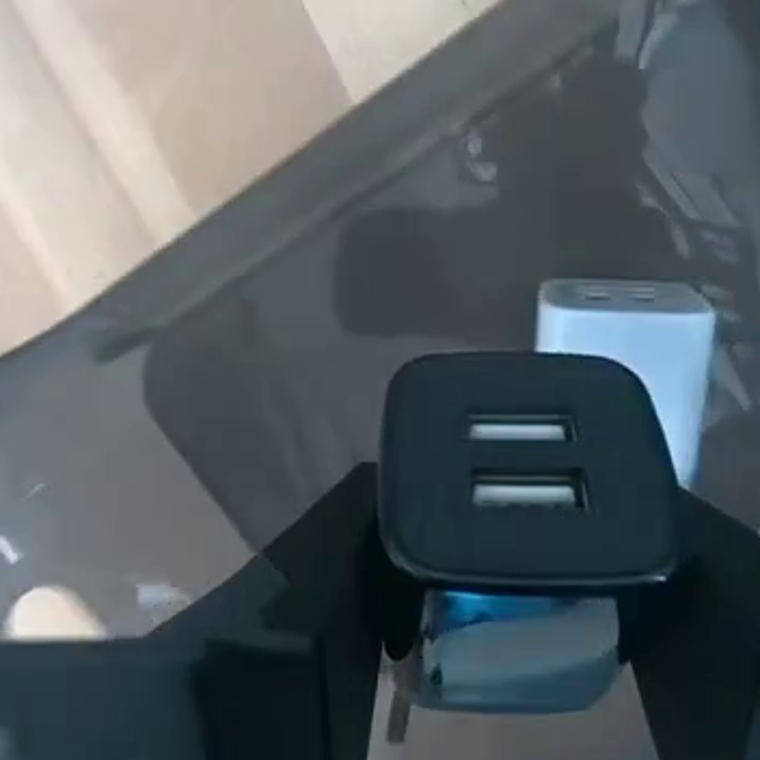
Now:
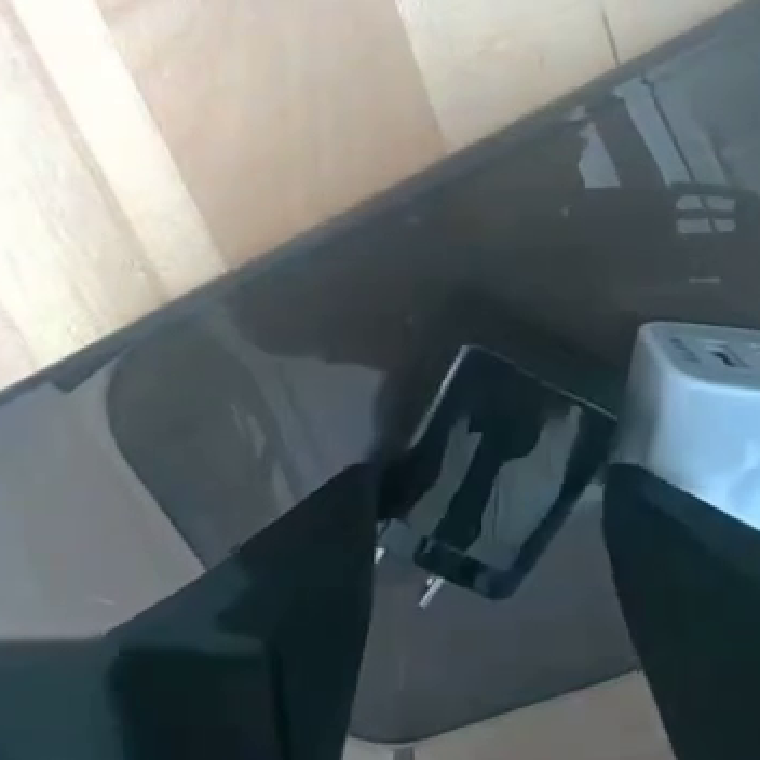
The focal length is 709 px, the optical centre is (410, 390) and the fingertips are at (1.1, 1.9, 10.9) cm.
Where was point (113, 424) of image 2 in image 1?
[149, 399]
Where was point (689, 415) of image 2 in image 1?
[567, 336]
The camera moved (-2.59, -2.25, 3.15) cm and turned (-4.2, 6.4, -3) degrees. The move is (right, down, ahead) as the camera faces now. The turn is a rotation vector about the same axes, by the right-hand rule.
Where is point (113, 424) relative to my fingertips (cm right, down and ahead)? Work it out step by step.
Same point in image 1: (149, 399)
Lens distortion: small
Corrected for the turn = (149, 399) rotated by (4.2, -6.4, 3) degrees = (55, 330)
Shift in y = 330 - 424 = -94 px
Pixels from centre = 330 - 390 = -60 px
Depth = (focal length * move down - pixels from centre * move ahead) / shift = (709 * (-2.25) - (-60) * 3.15) / (-94) = (-1595.25 - (-189)) / (-94) = -1406.25 / (-94) = 15.0 cm
Right of the camera = (x - centre x) * depth / focal length = (113 - 410) * 15.0 / 709 = -6.3 cm
Down from the camera = (y - centre y) * depth / focal length = (424 - 390) * 15.0 / 709 = 0.7 cm
Offset = (right, down, depth) - fingertips = (-6.3, 0.7, 15.0) - (1.1, 1.9, 10.9) = (-7.4, -1.2, 4.1) cm
Would the fingertips close on that exact spot? no
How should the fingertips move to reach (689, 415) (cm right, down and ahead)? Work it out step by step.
Same point in image 1: (567, 336)
Lens distortion: small
Corrected for the turn = (567, 336) rotated by (4.2, -6.4, 3) degrees = (490, 291)
Shift in x = 490 - 689 = -199 px
Pixels from centre = 490 - 410 = 80 px
Depth = (focal length * move right - pixels from centre * move ahead) / shift = (709 * (-2.59) - 80 * 3.15) / (-199) = (-1836.31 - 252) / (-199) = -2088.31 / (-199) = 10.5 cm
Right of the camera = (x - centre x) * depth / focal length = (689 - 410) * 10.5 / 709 = 4.1 cm
Down from the camera = (y - centre y) * depth / focal length = (415 - 390) * 10.5 / 709 = 0.4 cm
Offset = (right, down, depth) - fingertips = (4.1, 0.4, 10.5) - (1.1, 1.9, 10.9) = (3.0, -1.5, -0.4) cm
Would the fingertips close on that exact spot? maybe
